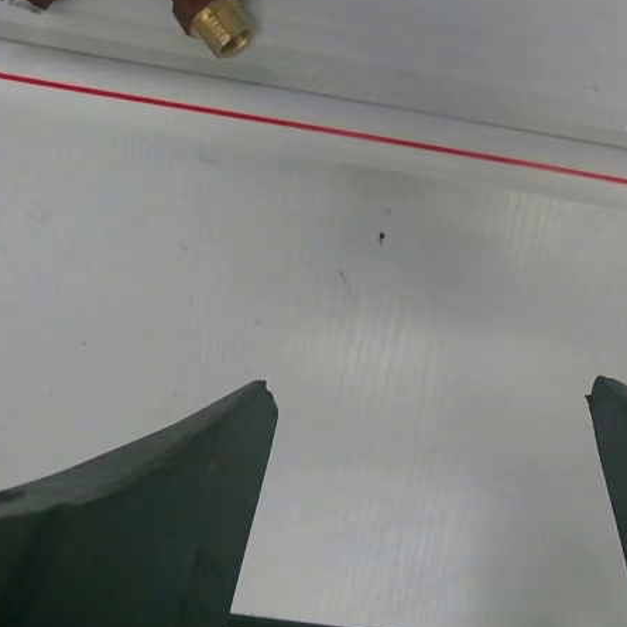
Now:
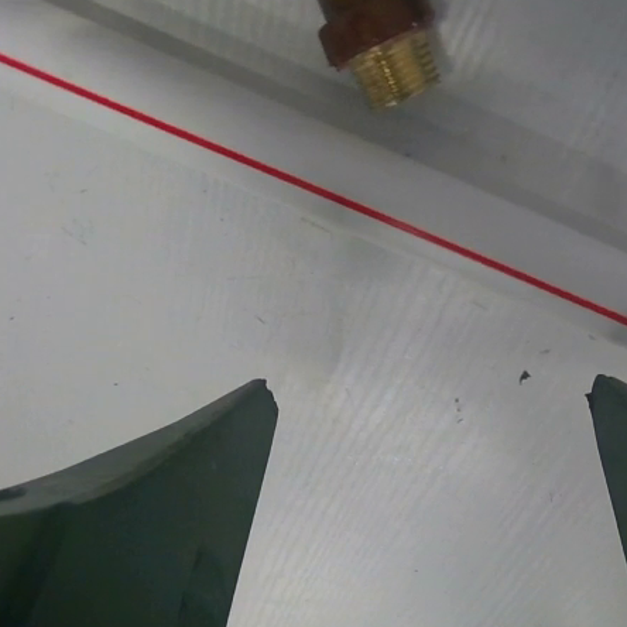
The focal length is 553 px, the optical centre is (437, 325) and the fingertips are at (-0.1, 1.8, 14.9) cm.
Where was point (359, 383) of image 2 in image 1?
[268, 282]
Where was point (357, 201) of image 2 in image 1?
[232, 110]
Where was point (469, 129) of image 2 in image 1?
[288, 64]
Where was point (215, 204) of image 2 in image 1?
[136, 161]
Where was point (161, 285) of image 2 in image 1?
[107, 242]
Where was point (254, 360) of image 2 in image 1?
[186, 286]
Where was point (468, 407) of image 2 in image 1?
[351, 276]
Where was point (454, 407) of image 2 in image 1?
[341, 280]
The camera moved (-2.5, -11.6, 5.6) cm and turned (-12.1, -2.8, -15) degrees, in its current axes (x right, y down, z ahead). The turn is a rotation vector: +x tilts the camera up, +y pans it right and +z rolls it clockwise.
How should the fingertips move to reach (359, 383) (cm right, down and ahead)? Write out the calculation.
Match in image 1: (268, 282)
Lens distortion: small
With the camera's turn undone = (268, 282) rotated by (12.1, 2.8, 15) degrees = (323, 122)
Shift in y = 122 - 383 = -261 px
Pixels from centre = 122 - 325 = -203 px
Depth = (focal length * move down - pixels from centre * move ahead) / shift = (553 * (-11.6) - (-203) * 5.6) / (-261) = (-6414.8 - (-1136.8)) / (-261) = -5278 / (-261) = 20.2 cm
Right of the camera = (x - centre x) * depth / focal length = (359 - 437) * 20.2 / 553 = -2.8 cm
Down from the camera = (y - centre y) * depth / focal length = (383 - 325) * 20.2 / 553 = 2.1 cm
Offset = (right, down, depth) - fingertips = (-2.8, 2.1, 20.2) - (-0.1, 1.8, 14.9) = (-2.7, 0.3, 5.3) cm
Between the fingers? no
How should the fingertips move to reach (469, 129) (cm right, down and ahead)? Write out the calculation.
Match in image 1: (288, 64)
Lens distortion: small
With the camera's turn undone = (288, 64) rotated by (12.1, 2.8, 15) degrees = (396, -125)
Shift in y = -125 - 129 = -254 px
Pixels from centre = -125 - 325 = -450 px
Depth = (focal length * move down - pixels from centre * move ahead) / shift = (553 * (-11.6) - (-450) * 5.6) / (-254) = (-6414.8 - (-2520)) / (-254) = -3894.8 / (-254) = 15.3 cm
Right of the camera = (x - centre x) * depth / focal length = (469 - 437) * 15.3 / 553 = 0.9 cm
Down from the camera = (y - centre y) * depth / focal length = (129 - 325) * 15.3 / 553 = -5.4 cm
Offset = (right, down, depth) - fingertips = (0.9, -5.4, 15.3) - (-0.1, 1.8, 14.9) = (1.0, -7.2, 0.4) cm
Between the fingers? no
